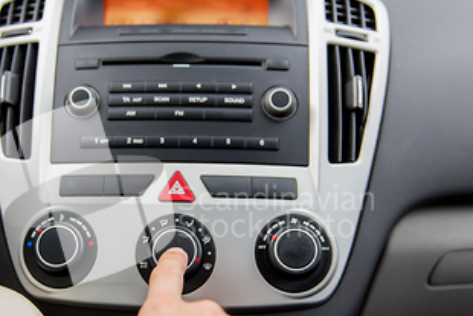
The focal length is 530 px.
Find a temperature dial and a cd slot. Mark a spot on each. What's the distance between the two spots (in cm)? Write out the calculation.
Temperature dial: at (177, 238), depth ≈ 37.5 cm
Cd slot: at (183, 61), depth ≈ 41.3 cm
Offset across the image ≈ 13.4 cm
Depth offset = 41.3 - 37.5 = 3.8 cm
Distance = √(offset across the image² + depth offset²) = √(13.4² + 3.8²) = 13.9 cm
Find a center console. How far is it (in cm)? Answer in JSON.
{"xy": [182, 130], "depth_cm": 40.0}
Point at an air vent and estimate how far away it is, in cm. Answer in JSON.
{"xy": [348, 99], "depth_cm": 40.8}
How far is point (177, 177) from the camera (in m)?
0.39
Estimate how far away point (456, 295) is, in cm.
44.6
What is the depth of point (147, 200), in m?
0.39
